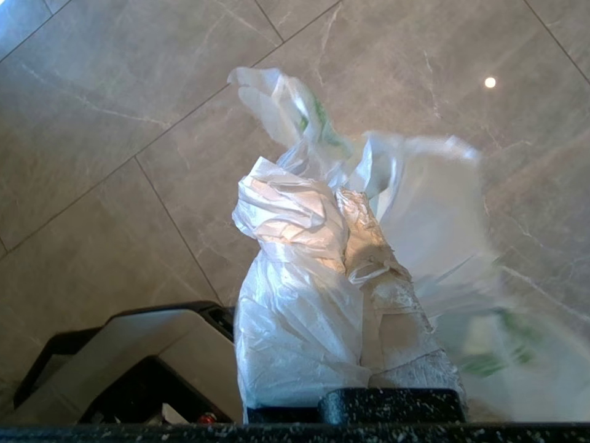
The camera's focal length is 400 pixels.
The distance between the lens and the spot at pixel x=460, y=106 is 74.2 centimetres.
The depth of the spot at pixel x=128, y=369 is 59.5 centimetres.
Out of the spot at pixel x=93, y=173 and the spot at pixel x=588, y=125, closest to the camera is the spot at pixel x=588, y=125.
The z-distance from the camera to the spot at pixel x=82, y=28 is 91.0 centimetres.
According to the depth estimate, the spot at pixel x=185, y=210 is 84.9 centimetres from the camera.
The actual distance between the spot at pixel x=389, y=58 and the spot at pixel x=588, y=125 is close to 37.4 centimetres.
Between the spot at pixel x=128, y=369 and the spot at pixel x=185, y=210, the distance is 35.3 centimetres.
